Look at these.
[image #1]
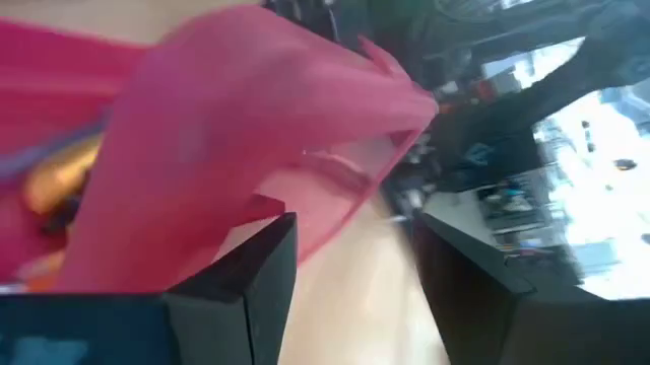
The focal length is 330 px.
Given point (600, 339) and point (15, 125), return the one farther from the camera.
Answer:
Point (15, 125)
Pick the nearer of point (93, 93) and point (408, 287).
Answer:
Point (93, 93)
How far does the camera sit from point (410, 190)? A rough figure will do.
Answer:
60 cm
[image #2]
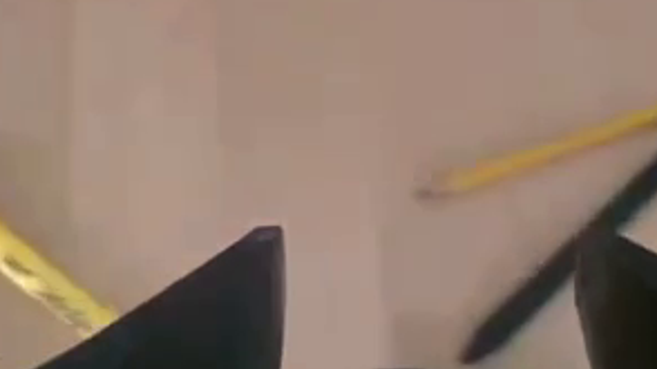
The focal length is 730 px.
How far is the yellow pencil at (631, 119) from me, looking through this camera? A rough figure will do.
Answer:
26 cm
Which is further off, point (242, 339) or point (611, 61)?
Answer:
Point (611, 61)
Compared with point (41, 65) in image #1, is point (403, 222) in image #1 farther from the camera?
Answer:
Yep
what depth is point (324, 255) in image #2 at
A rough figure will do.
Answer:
23 cm
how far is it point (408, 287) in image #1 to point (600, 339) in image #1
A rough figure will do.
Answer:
57 cm
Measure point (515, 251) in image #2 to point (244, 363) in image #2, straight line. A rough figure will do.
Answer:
16 cm
